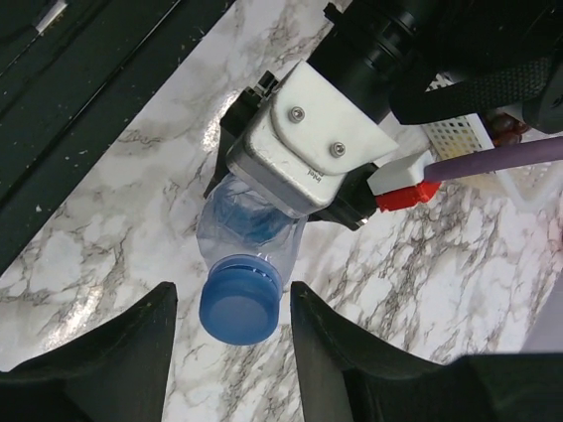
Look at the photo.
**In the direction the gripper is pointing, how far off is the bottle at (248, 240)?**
3.6 cm

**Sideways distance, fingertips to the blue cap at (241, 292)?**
Right: 0.4 cm

